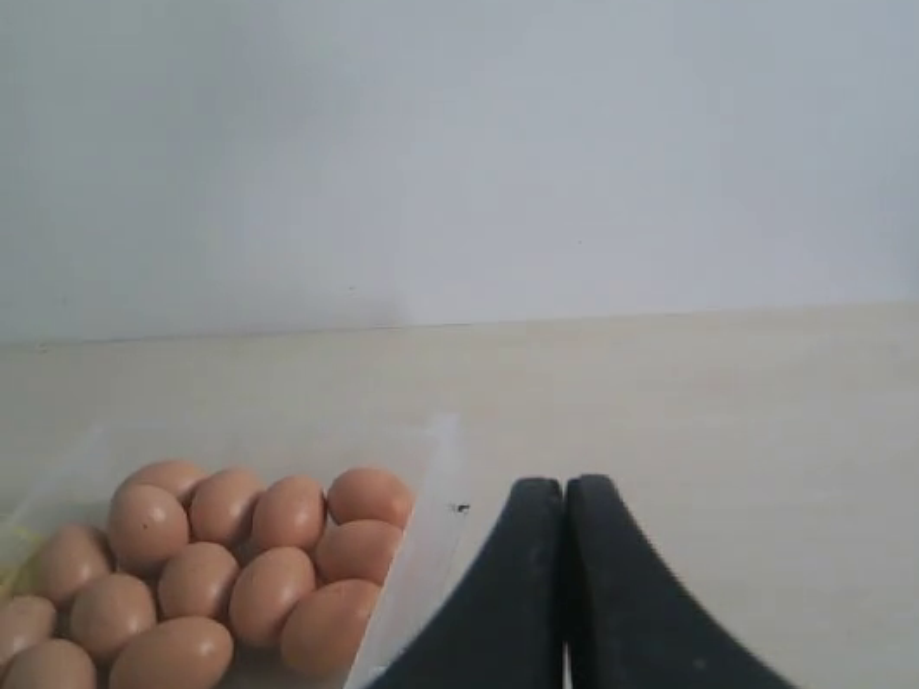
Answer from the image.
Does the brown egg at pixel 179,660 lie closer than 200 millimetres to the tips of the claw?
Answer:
No.
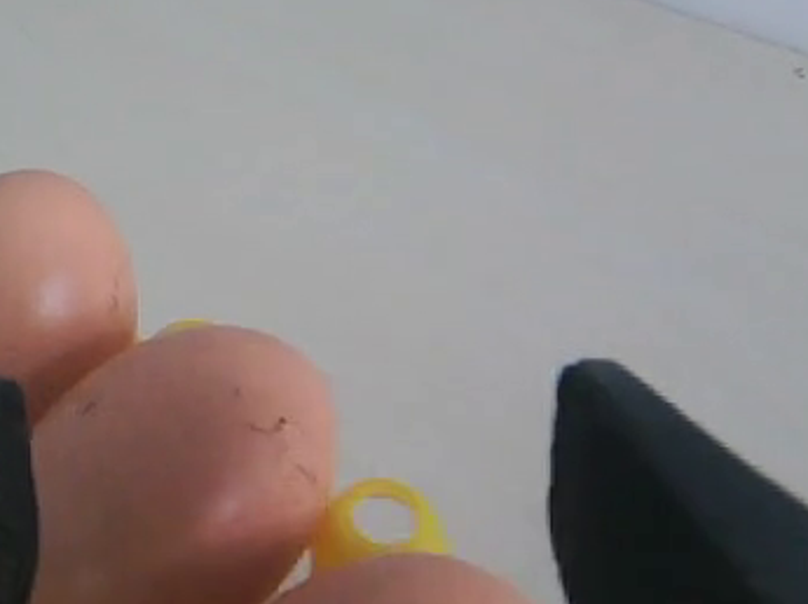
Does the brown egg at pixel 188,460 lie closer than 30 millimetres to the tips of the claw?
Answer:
No.
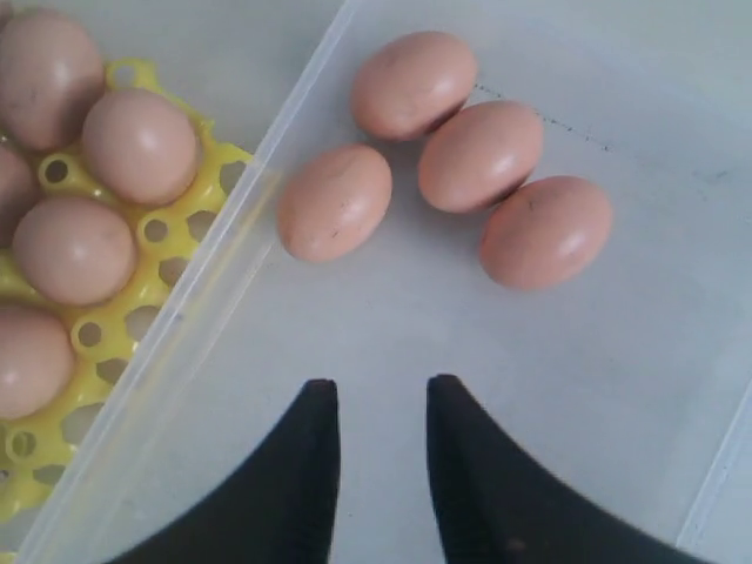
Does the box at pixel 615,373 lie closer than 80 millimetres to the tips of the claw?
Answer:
No.
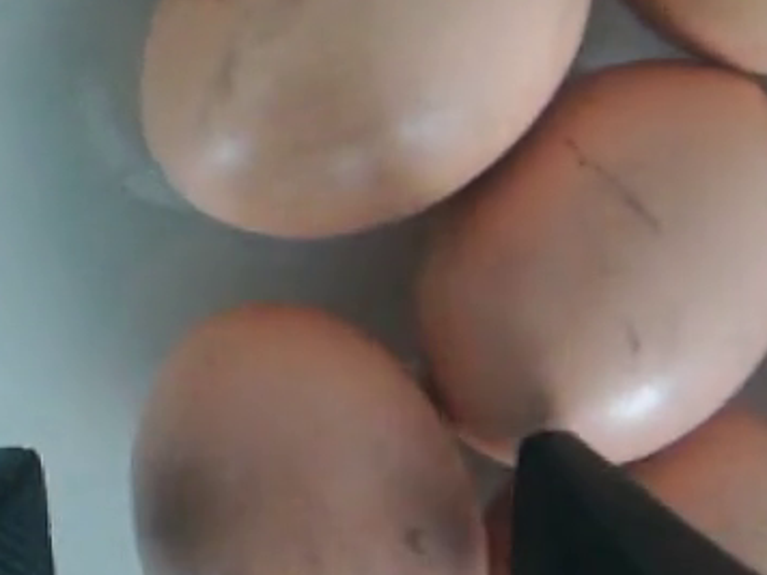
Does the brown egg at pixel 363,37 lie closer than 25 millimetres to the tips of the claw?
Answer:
No.
